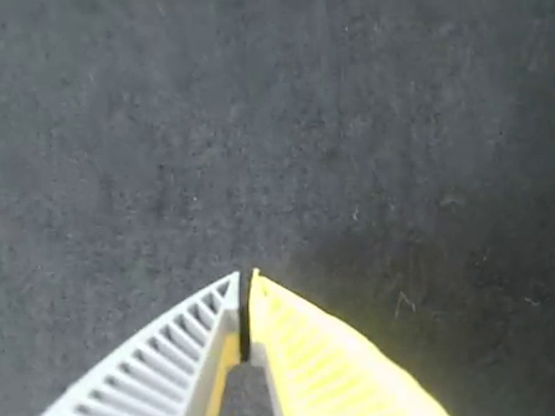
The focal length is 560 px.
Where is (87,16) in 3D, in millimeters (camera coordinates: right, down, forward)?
(-56, -57, 167)

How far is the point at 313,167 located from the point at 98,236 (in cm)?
6.4

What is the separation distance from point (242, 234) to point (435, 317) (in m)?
0.06

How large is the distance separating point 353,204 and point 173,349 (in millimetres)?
72

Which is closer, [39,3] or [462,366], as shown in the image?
[462,366]

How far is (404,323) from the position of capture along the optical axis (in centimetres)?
15.1

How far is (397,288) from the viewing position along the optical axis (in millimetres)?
152

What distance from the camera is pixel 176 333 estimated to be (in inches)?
4.14

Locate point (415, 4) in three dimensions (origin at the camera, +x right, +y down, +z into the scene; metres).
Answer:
(0.039, -0.057, 0.159)

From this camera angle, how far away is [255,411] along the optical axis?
0.498 ft

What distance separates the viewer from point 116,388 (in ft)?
0.30

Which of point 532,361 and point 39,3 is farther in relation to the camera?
point 39,3

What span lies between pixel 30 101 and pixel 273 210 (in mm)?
79

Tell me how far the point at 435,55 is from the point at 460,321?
0.07m

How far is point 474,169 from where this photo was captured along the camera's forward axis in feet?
0.50

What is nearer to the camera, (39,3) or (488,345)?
(488,345)

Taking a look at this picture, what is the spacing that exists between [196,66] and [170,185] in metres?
0.04

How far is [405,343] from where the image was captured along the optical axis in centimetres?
15.0

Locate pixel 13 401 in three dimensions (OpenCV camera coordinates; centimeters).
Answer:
(-7.4, 5.4, 15.8)

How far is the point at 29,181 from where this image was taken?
164 millimetres

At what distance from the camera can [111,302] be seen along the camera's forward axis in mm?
158
